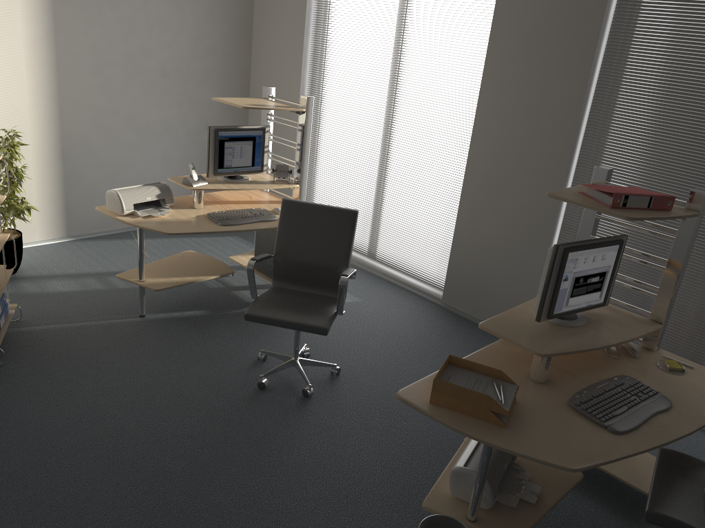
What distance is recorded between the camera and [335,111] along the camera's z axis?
566 cm

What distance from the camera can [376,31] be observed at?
5.14 meters

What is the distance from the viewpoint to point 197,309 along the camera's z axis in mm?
4570

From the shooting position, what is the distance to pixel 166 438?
3173 millimetres

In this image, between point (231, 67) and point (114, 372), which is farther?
point (231, 67)

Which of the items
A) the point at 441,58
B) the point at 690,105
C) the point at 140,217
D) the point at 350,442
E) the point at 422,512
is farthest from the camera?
the point at 441,58

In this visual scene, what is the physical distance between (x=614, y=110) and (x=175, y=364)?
3.22 meters

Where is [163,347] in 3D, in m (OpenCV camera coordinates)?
(-1.24, 0.55, 4.01)

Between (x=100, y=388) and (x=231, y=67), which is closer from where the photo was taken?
(x=100, y=388)

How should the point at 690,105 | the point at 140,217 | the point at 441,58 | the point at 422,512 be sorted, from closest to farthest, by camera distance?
1. the point at 422,512
2. the point at 690,105
3. the point at 140,217
4. the point at 441,58

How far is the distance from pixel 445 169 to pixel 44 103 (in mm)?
3341

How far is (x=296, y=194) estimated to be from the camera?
485cm

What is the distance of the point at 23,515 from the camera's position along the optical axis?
261cm

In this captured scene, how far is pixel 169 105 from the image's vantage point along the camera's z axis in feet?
19.1

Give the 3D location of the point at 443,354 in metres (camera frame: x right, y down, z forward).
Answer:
(0.65, 0.64, 4.34)

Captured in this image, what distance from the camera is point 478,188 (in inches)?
183

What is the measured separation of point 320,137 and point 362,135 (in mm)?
696

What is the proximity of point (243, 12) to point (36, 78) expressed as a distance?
82.6 inches

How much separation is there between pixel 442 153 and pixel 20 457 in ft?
12.0

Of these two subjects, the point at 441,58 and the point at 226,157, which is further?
the point at 441,58

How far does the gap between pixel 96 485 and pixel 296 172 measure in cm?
274

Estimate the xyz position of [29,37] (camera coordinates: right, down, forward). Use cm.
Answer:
(-254, -178, 480)

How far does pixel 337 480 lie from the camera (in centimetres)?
302
